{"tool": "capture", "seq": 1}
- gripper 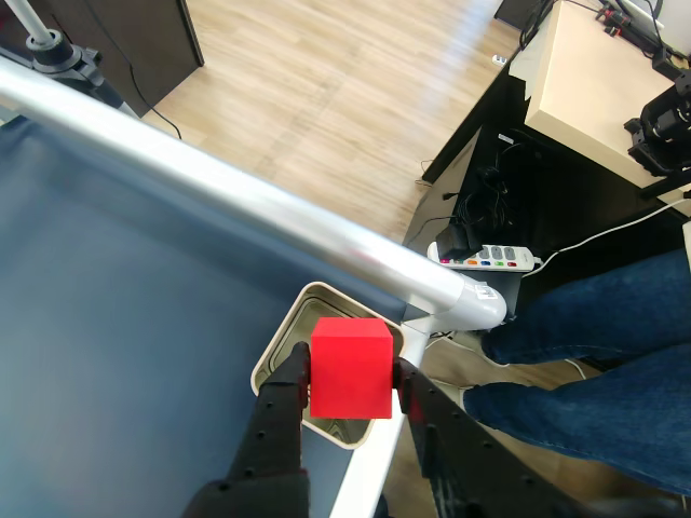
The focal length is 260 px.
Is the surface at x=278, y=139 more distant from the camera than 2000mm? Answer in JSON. {"estimate": false}
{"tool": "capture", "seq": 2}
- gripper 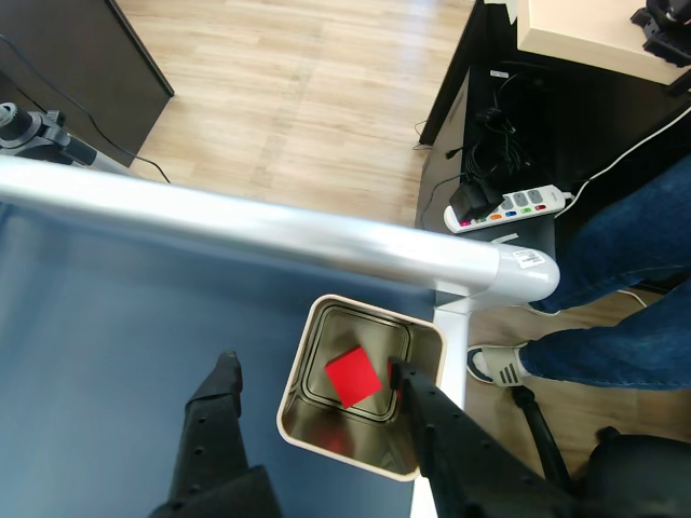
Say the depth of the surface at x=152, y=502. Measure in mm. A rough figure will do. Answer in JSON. {"estimate_mm": 182}
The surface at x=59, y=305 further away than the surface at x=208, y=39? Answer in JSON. {"estimate": false}
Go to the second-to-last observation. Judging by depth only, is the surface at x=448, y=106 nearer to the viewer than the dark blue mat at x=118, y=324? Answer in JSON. {"estimate": false}
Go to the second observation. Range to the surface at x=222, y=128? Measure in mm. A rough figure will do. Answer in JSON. {"estimate_mm": 986}
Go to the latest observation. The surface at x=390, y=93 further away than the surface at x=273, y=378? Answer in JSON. {"estimate": true}
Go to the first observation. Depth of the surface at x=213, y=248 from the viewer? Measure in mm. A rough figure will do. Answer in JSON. {"estimate_mm": 214}
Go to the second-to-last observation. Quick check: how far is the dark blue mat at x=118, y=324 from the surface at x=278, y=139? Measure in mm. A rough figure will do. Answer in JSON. {"estimate_mm": 928}
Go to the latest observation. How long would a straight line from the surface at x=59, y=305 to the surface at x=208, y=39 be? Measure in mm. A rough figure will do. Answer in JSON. {"estimate_mm": 1296}
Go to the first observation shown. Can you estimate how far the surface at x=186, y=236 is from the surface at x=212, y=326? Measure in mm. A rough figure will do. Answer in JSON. {"estimate_mm": 74}
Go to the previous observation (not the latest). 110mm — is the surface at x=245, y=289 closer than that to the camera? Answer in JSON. {"estimate": false}
